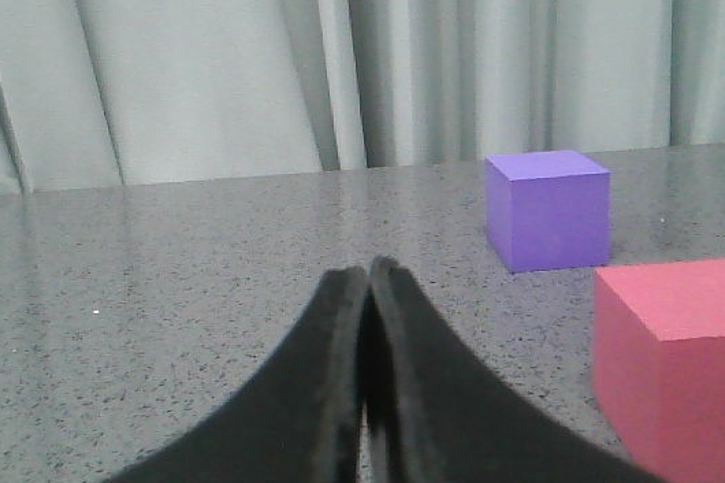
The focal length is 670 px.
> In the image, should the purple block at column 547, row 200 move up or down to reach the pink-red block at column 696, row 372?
down
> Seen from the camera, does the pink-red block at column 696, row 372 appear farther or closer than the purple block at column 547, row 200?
closer
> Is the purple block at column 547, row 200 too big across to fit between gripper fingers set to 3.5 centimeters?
yes
